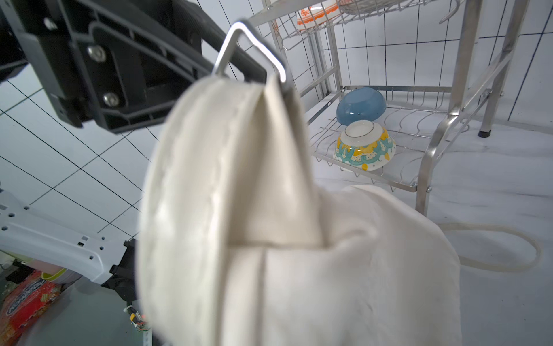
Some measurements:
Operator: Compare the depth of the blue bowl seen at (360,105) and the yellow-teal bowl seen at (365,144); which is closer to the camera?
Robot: yellow-teal bowl
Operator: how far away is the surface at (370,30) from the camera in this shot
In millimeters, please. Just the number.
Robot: 515
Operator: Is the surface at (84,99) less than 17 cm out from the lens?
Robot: Yes
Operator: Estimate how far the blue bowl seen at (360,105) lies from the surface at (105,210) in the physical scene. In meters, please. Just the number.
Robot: 0.772
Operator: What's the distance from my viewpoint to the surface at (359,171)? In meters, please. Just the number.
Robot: 0.352
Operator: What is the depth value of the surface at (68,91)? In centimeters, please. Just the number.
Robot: 9.8
